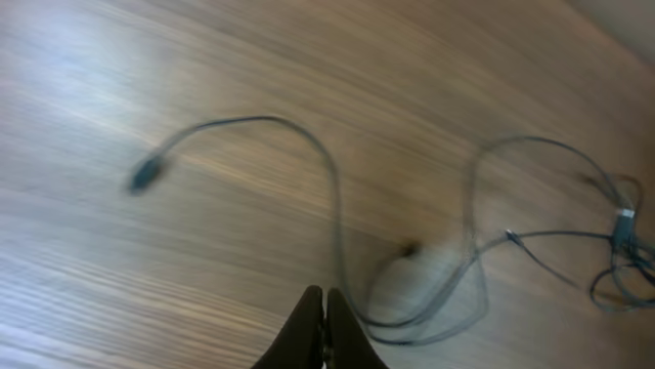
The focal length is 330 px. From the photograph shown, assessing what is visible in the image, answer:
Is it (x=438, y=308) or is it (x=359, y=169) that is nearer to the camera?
(x=359, y=169)

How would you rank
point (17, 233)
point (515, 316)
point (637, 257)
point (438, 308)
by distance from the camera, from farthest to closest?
point (637, 257) → point (515, 316) → point (438, 308) → point (17, 233)

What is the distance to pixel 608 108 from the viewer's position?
0.488 metres

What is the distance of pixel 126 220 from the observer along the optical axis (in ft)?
1.060

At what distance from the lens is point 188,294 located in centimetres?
34.6

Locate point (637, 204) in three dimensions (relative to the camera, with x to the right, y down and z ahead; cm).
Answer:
(49.4, 3.0, 52.5)

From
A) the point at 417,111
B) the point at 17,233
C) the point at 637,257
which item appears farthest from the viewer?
the point at 637,257

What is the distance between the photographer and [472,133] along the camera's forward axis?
0.425m

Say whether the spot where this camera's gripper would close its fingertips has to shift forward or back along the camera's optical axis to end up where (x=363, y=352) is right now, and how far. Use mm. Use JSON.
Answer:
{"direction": "back", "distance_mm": 36}

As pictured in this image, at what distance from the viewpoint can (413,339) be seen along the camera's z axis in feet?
1.412

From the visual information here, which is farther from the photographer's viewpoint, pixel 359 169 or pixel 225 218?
pixel 359 169

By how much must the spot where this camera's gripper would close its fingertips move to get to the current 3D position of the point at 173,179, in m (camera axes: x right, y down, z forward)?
(-0.154, -0.039, 0.236)

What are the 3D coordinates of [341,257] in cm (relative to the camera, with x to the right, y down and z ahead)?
(1.5, 8.5, 39.1)

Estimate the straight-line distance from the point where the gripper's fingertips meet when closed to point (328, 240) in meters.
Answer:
0.290

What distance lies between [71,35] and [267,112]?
0.610 feet

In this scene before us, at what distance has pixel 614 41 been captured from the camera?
479 millimetres

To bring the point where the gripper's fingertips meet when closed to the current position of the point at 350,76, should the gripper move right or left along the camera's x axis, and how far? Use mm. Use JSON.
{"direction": "right", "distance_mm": 26}

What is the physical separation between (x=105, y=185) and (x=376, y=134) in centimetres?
28.4

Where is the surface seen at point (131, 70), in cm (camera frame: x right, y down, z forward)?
(-18.6, -10.9, 31.2)

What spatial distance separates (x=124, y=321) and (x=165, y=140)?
0.611 feet

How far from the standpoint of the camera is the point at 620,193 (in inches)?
20.15

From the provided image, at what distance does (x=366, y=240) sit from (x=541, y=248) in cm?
27.7

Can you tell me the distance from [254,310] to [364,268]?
13.6cm

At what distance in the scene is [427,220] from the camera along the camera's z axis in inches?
16.47

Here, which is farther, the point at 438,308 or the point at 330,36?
the point at 438,308

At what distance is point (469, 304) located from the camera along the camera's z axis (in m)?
0.450

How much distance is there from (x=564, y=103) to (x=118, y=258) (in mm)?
589
